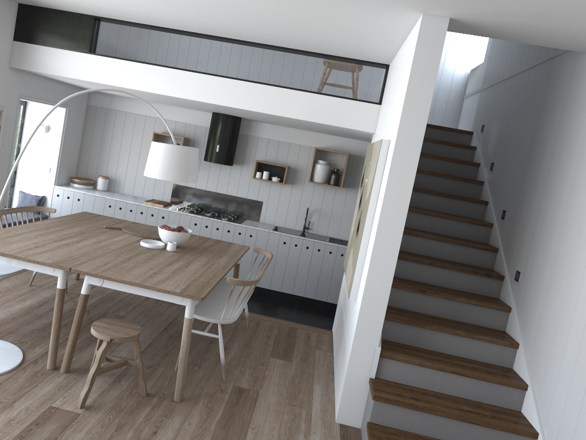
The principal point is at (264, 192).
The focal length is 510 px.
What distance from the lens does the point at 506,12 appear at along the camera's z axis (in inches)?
118

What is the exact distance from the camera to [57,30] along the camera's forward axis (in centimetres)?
548

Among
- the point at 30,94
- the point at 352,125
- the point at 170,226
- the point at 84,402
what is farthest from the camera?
the point at 30,94

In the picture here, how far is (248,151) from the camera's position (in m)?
7.21

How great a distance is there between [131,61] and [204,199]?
2.51 m

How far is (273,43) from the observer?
5097mm

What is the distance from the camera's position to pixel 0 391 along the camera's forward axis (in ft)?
10.4

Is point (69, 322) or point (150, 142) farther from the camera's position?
point (150, 142)

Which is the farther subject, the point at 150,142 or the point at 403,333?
the point at 150,142

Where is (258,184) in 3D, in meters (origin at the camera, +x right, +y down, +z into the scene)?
(-0.07, -0.12, 7.22)

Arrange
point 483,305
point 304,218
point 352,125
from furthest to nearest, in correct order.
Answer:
point 304,218, point 352,125, point 483,305

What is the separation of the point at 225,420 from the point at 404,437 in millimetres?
1141

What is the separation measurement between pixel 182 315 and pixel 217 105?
2.23 m

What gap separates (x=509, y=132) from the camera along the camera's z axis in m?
4.79

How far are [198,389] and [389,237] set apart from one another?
5.72 feet

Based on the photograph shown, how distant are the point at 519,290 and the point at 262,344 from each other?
2250 millimetres

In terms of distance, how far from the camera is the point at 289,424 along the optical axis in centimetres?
341

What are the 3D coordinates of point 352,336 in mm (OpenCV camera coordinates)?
(634, 1021, 3610)

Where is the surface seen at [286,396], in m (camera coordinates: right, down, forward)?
(0.18, 1.53, 3.79)

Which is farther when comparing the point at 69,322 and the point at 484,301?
the point at 69,322

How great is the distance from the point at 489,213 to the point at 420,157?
1.01 m

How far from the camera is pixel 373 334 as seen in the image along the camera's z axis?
348 cm

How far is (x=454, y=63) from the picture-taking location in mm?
6790
